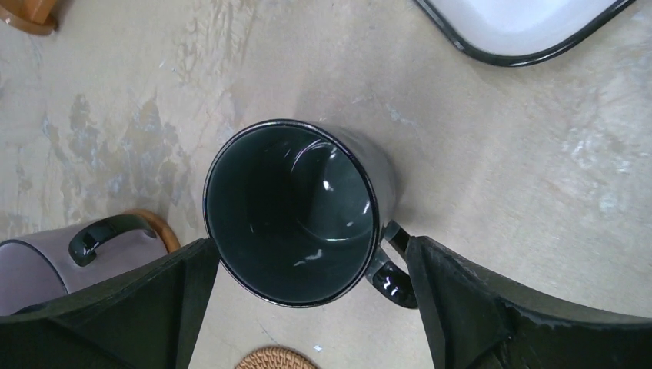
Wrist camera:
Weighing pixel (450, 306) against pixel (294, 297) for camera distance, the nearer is pixel (450, 306).
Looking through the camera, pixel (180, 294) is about 110 millimeters away.
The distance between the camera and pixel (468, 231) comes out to 211 millimeters.
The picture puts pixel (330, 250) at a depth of 223 millimeters.
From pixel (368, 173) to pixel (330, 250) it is 94 millimeters.
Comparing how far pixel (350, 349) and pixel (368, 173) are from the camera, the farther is pixel (350, 349).
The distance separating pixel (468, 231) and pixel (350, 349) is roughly 127 millimeters.
